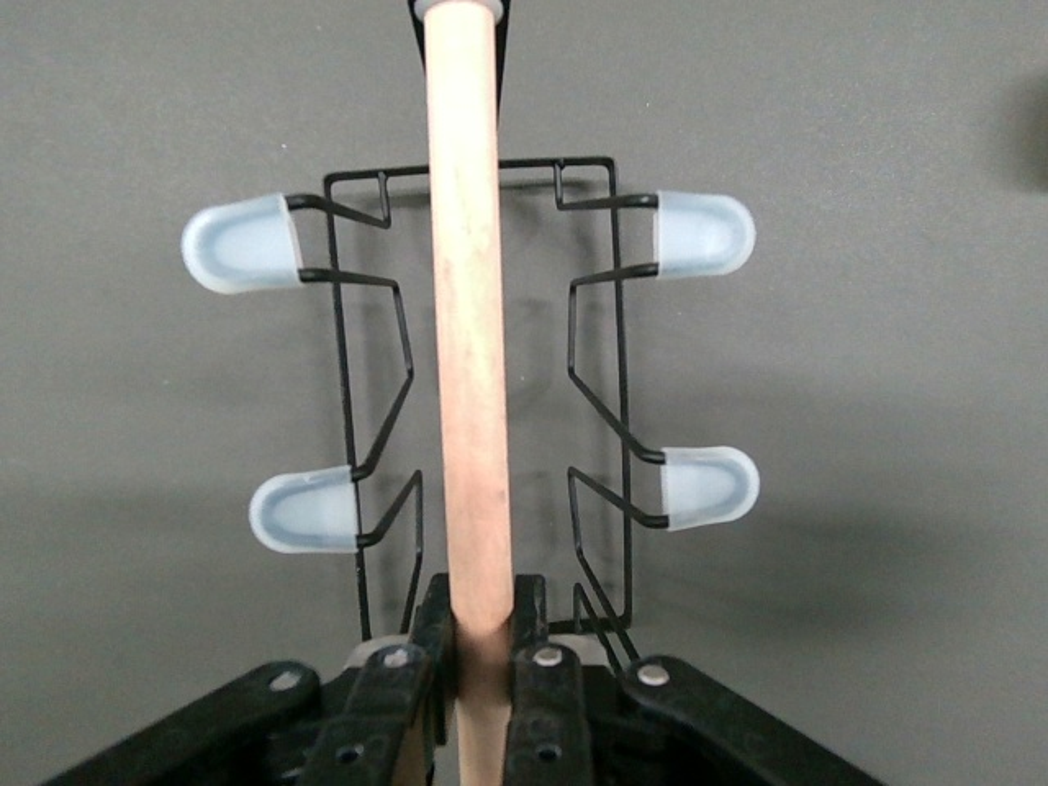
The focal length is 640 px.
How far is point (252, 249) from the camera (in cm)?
14.4
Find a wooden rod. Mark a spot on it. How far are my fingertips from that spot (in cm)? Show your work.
Where the fingertips would meet: at (489, 640), depth ~ 16.4 cm
Wooden rod: at (460, 25), depth ~ 11.9 cm
Ahead = object depth - fingertip depth = 11.9 - 16.4 = -4.5 cm
Right of the fingertips ~ -0.3 cm
Down from the fingertips ~ -13.3 cm
Distance = sqrt(ahead**2 + right**2 + down**2) = sqrt((-4.5)**2 + (-0.3)**2 + (-13.3)**2) = 14.0 cm
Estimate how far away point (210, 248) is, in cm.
14.3
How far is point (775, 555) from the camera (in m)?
0.34
